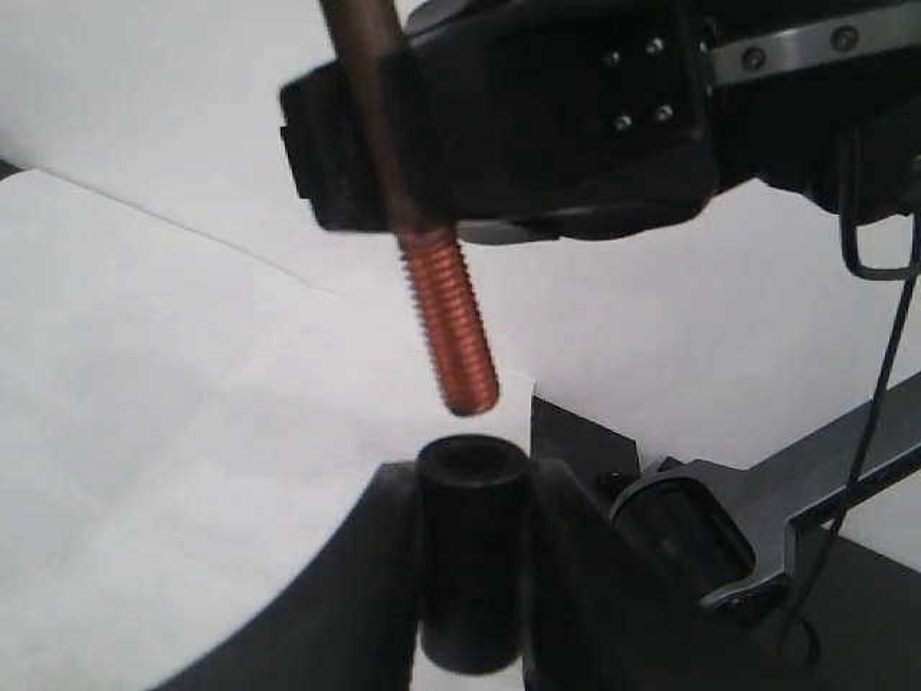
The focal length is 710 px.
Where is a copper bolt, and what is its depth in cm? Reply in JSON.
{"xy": [439, 308], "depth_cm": 12.3}
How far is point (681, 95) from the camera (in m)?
0.140
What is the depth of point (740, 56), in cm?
14.5
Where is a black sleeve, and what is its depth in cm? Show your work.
Pixel: (471, 577)
Edge pixels: (423, 554), (521, 554)
Size in pixels = 521 − 423 = 98 px
Real size ≈ 1.4 cm
Distance from the camera = focal length × real size / size in pixels = 710 × 1.4 / 98 = 10.1 cm
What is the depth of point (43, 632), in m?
0.391
